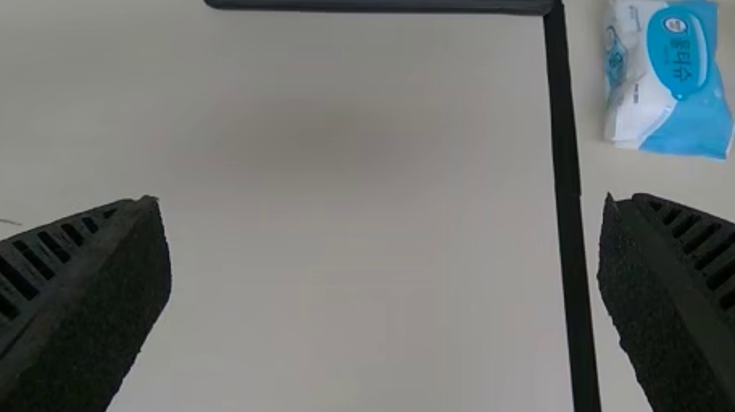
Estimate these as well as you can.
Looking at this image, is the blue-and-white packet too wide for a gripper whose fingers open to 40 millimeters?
Yes
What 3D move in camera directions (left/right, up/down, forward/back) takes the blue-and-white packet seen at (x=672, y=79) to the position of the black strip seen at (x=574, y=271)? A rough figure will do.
Left by 71 millimeters, then down by 136 millimeters, then back by 3 millimeters
